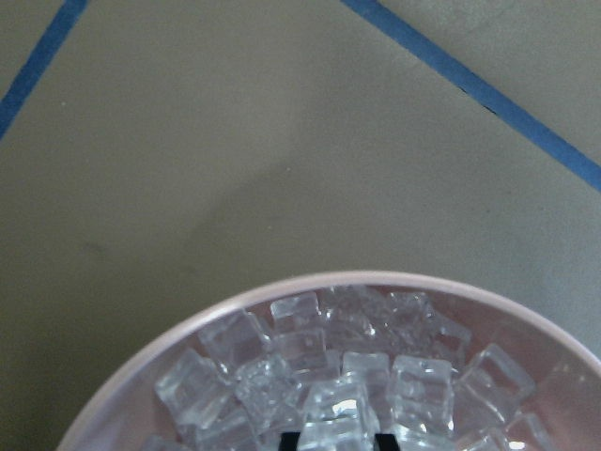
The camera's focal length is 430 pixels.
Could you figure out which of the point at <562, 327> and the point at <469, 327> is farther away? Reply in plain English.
The point at <562, 327>.

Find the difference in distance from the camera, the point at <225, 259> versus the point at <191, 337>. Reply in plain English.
Something like 48 millimeters.

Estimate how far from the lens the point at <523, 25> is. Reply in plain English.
213 millimeters or so.

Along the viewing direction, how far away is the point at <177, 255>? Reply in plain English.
It's 217 millimeters away.

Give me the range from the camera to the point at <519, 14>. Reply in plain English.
I'd estimate 212 millimeters.

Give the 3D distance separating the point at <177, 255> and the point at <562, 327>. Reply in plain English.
approx 204 millimeters

